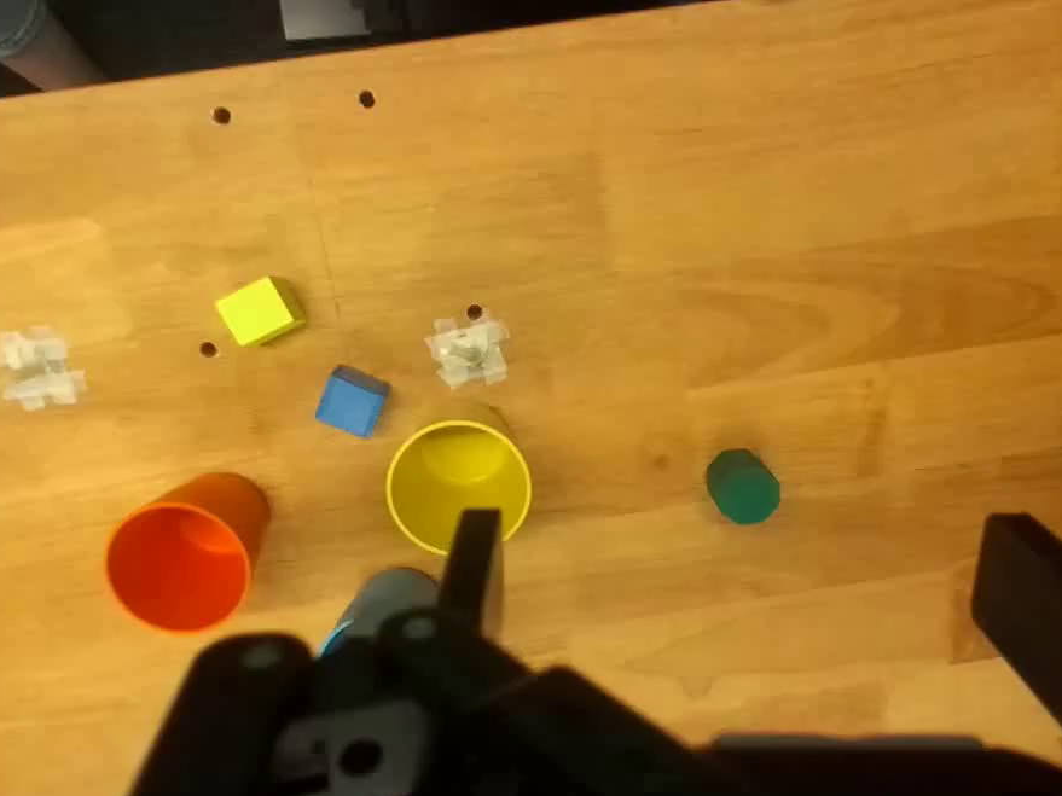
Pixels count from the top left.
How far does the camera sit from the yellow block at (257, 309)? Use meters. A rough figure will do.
around 0.50 m
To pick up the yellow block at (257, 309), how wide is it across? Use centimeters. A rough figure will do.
around 4 cm
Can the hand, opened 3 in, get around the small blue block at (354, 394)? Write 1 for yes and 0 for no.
1
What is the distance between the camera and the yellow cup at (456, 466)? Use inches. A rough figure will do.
around 22 in
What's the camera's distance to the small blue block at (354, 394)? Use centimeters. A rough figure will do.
around 51 cm
